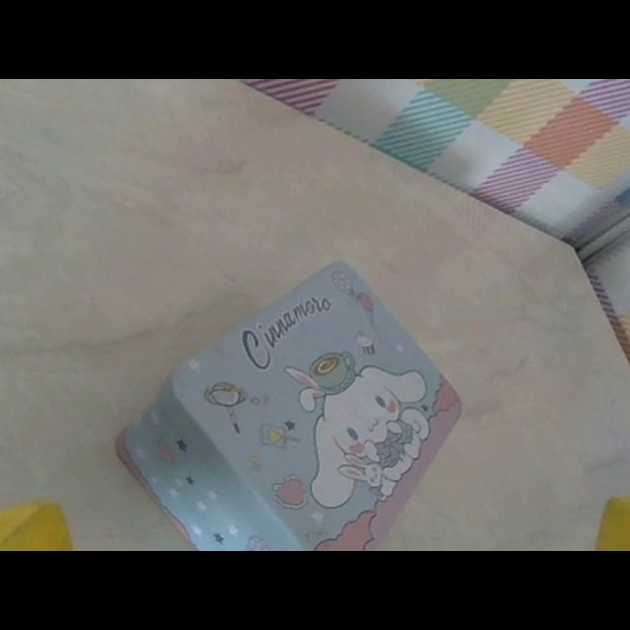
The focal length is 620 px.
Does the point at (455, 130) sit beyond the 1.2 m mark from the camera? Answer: no
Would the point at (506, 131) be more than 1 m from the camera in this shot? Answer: no
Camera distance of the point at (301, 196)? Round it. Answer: 0.56 m
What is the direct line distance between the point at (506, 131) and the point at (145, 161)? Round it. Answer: 0.47 m
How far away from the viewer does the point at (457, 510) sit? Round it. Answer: 0.46 m
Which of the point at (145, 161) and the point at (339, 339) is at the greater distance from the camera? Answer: the point at (145, 161)
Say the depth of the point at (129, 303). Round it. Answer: 0.39 m
